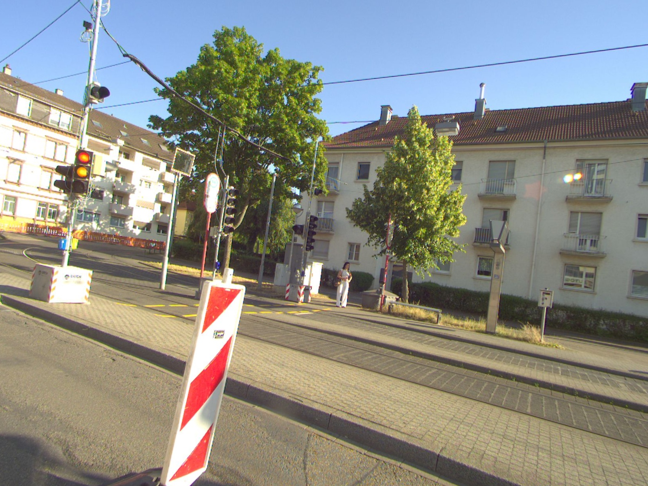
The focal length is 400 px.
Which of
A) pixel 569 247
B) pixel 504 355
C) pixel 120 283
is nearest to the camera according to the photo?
pixel 504 355

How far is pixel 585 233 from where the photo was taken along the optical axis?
2269cm

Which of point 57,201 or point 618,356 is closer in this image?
point 618,356

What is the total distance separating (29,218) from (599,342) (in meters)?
50.3

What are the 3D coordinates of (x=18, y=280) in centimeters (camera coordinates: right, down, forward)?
(-736, 86, 944)

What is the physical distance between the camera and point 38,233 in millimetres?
37617

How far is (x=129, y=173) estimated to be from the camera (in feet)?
171

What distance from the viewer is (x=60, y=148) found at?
44430mm

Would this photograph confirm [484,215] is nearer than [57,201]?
Yes

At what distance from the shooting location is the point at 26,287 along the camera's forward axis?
836 centimetres

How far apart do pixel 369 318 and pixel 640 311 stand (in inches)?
670

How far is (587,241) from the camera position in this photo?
22.5 meters

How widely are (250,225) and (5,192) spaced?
82.9 ft

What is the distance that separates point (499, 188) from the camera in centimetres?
2482

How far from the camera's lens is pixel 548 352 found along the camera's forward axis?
10776 mm

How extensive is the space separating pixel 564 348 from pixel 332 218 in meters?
19.7

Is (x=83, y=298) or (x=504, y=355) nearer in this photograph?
(x=83, y=298)

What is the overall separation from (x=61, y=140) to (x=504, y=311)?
47499 millimetres

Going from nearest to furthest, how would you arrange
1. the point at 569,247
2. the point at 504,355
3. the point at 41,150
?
the point at 504,355 < the point at 569,247 < the point at 41,150

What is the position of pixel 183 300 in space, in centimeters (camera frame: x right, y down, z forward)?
(-398, 157, 1118)

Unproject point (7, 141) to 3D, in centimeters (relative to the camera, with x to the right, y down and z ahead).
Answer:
(-3211, -992, 4014)

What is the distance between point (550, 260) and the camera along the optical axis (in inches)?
915

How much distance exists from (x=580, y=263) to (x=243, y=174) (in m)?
19.0
